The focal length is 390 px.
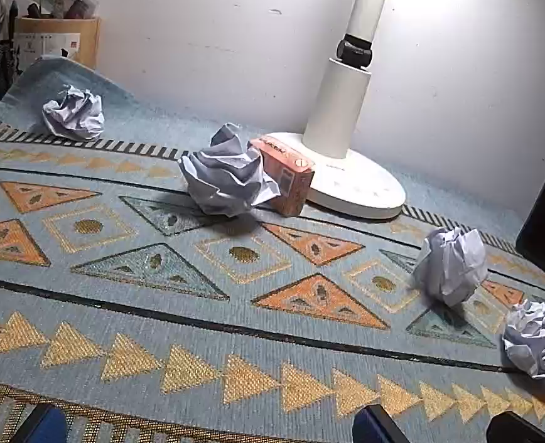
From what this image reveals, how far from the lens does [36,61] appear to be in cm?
29.6

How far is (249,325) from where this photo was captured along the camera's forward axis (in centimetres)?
18.5

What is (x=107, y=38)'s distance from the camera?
0.378 meters

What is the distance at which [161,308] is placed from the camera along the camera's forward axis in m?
0.178

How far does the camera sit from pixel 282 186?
0.285 meters

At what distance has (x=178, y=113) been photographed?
1.405ft

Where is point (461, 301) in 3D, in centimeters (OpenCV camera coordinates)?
(13.4, 4.9, 24.4)

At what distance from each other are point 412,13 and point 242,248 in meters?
0.359

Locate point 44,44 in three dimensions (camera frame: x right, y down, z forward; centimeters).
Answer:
(-20.7, -18.7, 30.1)

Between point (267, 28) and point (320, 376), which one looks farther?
point (267, 28)

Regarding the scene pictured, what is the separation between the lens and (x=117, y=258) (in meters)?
0.199

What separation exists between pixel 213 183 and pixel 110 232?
0.072m

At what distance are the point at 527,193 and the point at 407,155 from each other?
0.732 feet

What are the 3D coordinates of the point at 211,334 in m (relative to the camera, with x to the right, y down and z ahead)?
(-0.028, 0.053, 0.174)

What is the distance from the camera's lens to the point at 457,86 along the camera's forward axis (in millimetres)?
431

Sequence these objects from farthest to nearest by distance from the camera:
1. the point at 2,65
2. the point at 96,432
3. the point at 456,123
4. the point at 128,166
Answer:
the point at 456,123
the point at 2,65
the point at 128,166
the point at 96,432

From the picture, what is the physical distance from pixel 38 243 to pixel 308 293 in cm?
16.0

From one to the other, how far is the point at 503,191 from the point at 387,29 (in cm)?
28.2

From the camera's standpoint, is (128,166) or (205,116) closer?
(128,166)

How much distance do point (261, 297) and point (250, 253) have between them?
0.129 ft

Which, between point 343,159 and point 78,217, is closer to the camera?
point 78,217

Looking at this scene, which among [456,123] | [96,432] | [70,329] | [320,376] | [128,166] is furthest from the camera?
[456,123]

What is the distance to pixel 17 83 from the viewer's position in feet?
0.997
